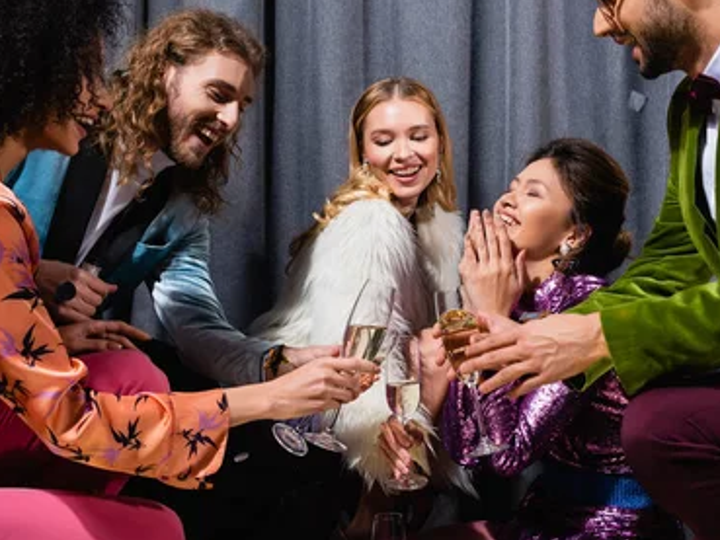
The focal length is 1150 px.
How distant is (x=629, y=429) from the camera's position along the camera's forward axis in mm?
1707

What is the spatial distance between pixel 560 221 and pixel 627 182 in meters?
0.19

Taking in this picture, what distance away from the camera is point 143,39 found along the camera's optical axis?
2.64m

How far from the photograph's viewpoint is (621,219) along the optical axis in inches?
96.4

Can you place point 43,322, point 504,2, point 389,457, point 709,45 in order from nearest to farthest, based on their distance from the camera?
point 43,322 → point 709,45 → point 389,457 → point 504,2

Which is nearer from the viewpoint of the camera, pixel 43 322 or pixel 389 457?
pixel 43 322

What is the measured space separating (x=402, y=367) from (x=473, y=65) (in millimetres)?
970

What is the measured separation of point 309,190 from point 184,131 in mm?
500

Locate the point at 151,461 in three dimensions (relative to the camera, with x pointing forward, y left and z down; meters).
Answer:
(1.58, 0.28, 0.26)

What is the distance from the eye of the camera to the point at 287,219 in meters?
3.01

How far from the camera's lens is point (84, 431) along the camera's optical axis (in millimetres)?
1543

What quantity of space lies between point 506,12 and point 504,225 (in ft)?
2.30

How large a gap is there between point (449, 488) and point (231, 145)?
94 cm

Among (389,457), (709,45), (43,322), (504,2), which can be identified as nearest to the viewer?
(43,322)

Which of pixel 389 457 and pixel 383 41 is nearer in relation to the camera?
pixel 389 457

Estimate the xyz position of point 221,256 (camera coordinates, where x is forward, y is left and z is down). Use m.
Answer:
(3.02, 0.36, -0.04)

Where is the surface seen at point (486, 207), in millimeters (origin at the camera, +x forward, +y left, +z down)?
(2881, -318, -157)

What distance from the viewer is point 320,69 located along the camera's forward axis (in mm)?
2944

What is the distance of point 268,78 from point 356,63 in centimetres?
26

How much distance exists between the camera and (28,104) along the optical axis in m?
1.67

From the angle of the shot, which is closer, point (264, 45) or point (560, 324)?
point (560, 324)

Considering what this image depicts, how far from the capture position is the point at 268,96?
10.1ft

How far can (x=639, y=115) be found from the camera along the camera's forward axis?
276cm
